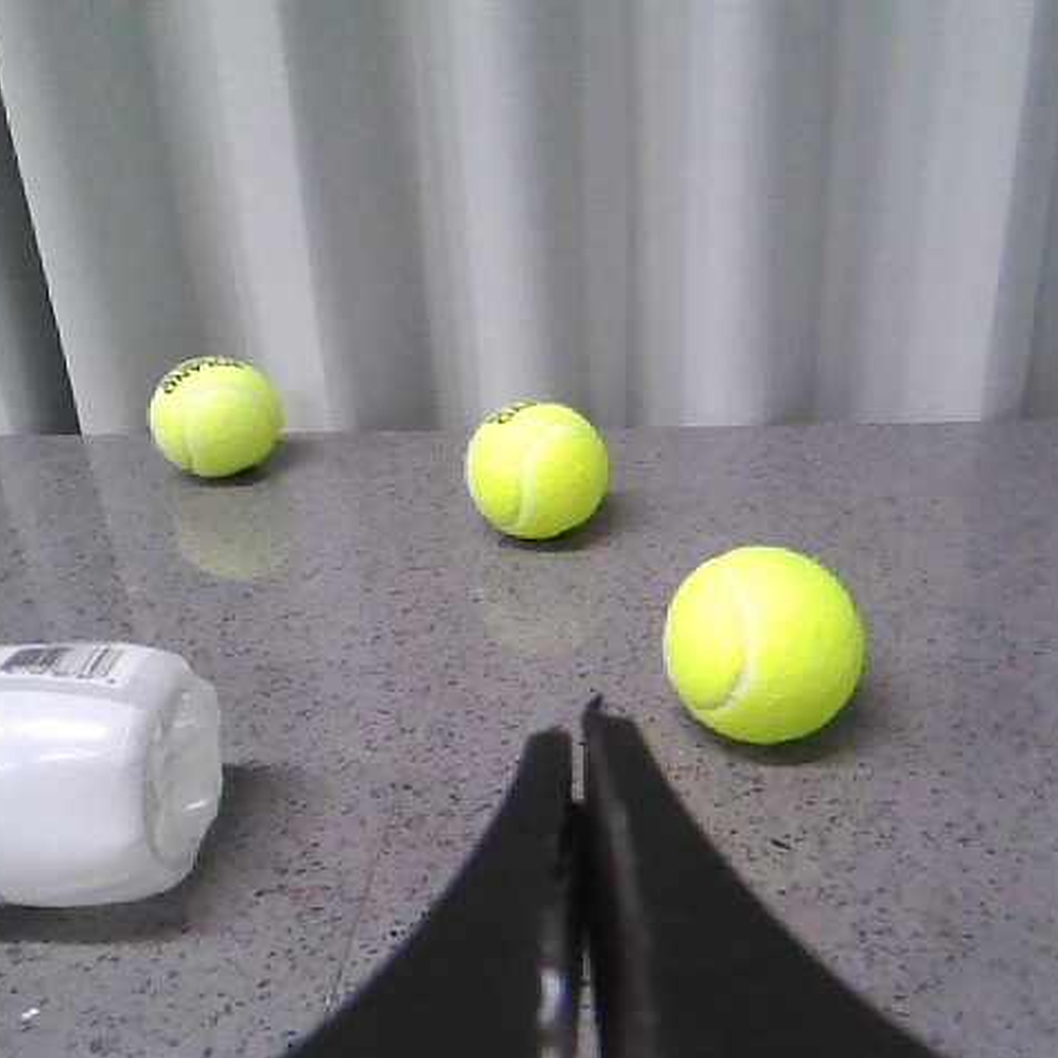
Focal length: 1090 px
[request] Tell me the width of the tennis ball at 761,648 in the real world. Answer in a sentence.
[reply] Side to side, the width of the tennis ball at 761,648 is about 6.7 centimetres.
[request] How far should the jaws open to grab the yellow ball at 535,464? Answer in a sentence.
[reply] Measured across, the yellow ball at 535,464 comes to 6.8 centimetres.
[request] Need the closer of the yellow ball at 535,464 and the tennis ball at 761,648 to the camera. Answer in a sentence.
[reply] Of the two, the yellow ball at 535,464 and the tennis ball at 761,648, the one nearest the camera is the tennis ball.
